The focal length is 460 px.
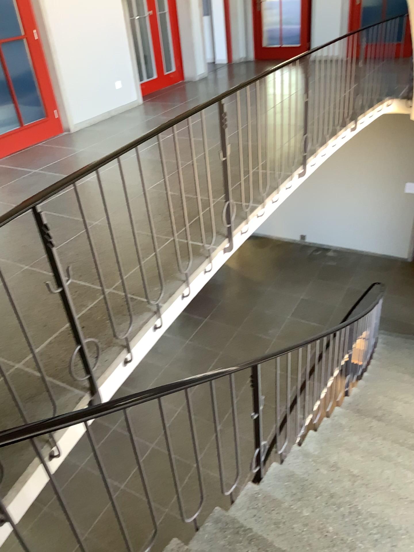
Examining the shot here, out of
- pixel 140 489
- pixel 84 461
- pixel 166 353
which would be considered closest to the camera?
pixel 140 489

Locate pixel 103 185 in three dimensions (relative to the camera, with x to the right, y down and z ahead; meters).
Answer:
(-0.89, -0.74, 4.00)

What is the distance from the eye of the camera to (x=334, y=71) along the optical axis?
4.04m

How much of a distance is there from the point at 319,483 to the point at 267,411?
1.92 feet

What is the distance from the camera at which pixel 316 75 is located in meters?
3.91

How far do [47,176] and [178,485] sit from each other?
3420 millimetres

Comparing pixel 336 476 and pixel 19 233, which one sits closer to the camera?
pixel 336 476

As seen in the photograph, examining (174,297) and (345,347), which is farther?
(345,347)

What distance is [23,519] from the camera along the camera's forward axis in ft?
5.81

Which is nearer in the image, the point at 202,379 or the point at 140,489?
the point at 140,489

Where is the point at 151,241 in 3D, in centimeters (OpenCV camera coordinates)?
(-31, -16, 259)

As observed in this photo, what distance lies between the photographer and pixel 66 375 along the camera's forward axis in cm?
216

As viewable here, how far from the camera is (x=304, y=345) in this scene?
2799mm

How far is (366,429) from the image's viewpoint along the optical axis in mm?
3596

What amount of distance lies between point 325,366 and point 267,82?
2.11m

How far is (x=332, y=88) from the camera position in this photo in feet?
13.5

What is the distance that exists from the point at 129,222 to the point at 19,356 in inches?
35.4

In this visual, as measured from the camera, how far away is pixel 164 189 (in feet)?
8.85

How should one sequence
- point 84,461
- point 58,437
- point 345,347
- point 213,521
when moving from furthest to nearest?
point 345,347, point 213,521, point 58,437, point 84,461

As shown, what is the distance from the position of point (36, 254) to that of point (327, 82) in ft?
9.36

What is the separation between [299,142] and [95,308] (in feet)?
7.77

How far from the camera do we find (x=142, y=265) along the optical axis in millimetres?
2855

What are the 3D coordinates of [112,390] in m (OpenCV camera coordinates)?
(-0.45, 0.57, 2.19)
